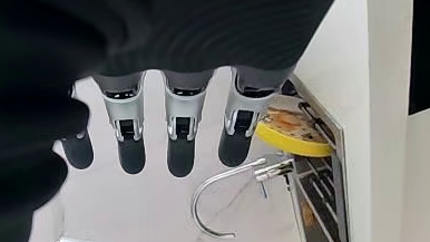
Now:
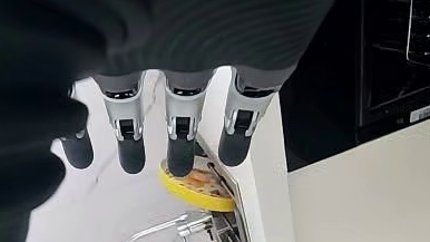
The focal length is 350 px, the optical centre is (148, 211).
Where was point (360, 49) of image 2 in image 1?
out of view
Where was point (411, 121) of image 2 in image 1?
out of view
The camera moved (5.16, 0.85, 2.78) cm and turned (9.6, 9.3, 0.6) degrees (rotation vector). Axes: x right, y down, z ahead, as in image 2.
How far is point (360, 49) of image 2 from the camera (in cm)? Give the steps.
In image 1: out of view, so can't triangulate
Estimated depth ≈ 38.1 cm
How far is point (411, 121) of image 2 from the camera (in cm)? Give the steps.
In image 1: out of view, so can't triangulate
Estimated depth ≈ 43.1 cm
